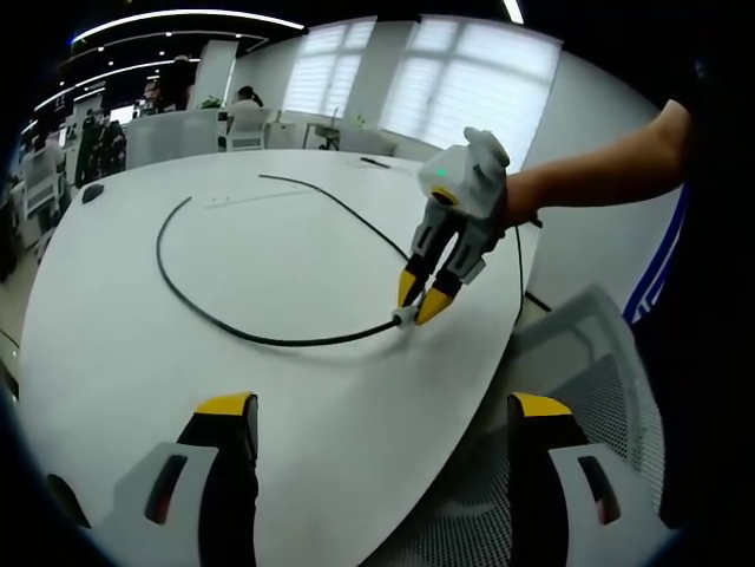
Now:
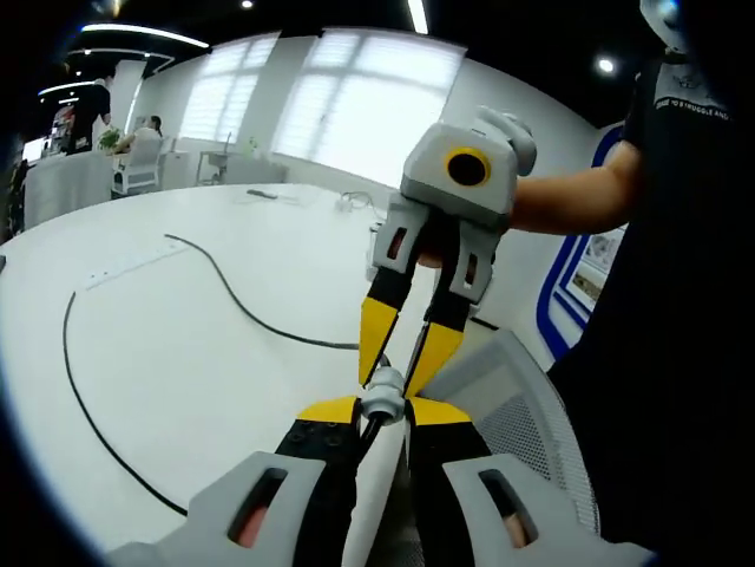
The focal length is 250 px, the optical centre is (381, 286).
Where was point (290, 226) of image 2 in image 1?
[404, 190]
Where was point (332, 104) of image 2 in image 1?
[438, 87]
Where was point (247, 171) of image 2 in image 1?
[356, 144]
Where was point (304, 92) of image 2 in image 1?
[409, 74]
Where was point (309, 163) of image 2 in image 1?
[418, 142]
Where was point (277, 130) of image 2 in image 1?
[385, 108]
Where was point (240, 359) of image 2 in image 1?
[359, 275]
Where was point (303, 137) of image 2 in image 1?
[411, 117]
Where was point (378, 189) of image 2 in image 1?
hidden
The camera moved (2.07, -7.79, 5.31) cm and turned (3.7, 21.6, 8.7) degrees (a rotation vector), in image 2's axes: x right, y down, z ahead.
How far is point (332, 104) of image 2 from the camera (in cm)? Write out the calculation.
Same point in image 1: (438, 87)
Lens distortion: too large to triangulate
Estimated depth ≈ 219.0 cm
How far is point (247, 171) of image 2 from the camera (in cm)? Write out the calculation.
Same point in image 1: (356, 144)
Lens distortion: too large to triangulate
Estimated depth ≈ 146.1 cm
